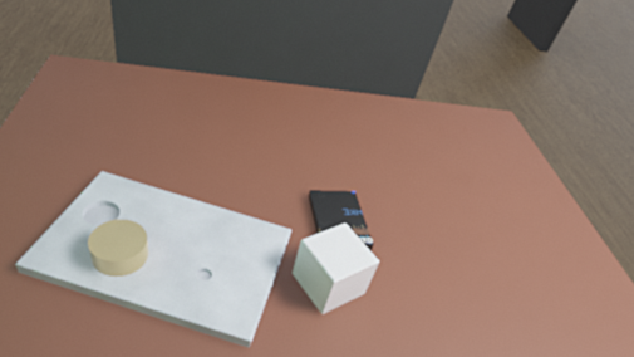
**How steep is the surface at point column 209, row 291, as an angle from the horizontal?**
0°

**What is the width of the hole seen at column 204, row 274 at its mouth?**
11 millimetres

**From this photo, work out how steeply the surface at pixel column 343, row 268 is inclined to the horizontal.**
1°

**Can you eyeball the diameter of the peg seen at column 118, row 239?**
36 millimetres

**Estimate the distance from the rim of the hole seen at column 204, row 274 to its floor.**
4 millimetres

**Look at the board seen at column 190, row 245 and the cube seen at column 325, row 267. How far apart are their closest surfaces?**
11 millimetres

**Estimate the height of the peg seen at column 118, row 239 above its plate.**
16 millimetres

